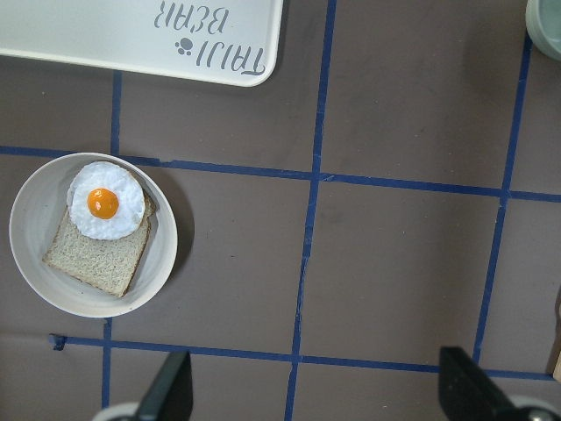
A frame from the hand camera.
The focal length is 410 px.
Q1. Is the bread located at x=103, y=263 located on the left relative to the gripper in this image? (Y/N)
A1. Y

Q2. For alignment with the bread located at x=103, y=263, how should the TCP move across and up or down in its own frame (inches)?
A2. The gripper should go 9.0 inches to the left and 1.7 inches down.

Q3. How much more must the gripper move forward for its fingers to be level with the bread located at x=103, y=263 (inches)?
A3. I'd say 12.9 inches.

